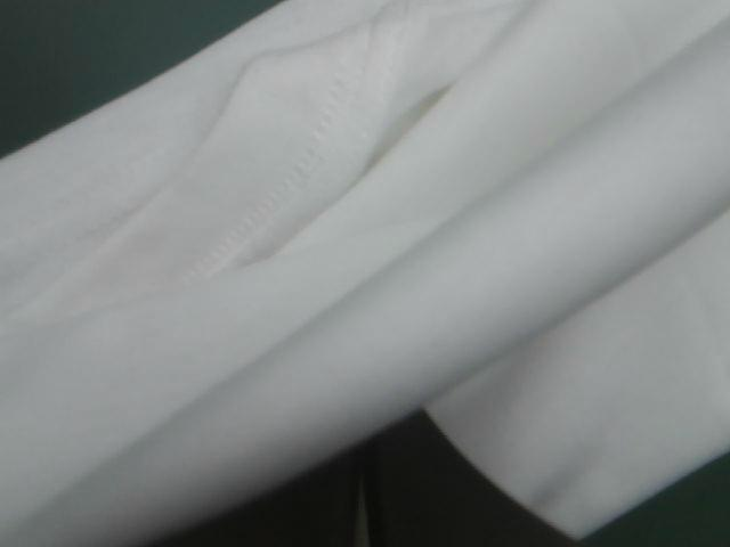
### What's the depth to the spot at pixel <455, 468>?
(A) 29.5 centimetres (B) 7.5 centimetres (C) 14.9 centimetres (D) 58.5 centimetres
B

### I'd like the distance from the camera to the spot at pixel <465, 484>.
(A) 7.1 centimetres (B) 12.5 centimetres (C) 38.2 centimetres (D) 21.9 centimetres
A

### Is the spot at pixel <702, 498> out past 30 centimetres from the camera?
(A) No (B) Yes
A

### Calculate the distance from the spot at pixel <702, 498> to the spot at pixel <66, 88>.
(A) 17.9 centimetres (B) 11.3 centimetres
A

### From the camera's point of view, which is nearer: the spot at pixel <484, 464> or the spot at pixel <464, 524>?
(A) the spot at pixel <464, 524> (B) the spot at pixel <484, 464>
A

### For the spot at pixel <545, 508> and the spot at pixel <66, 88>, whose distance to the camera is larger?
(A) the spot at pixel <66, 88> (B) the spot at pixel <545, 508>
B

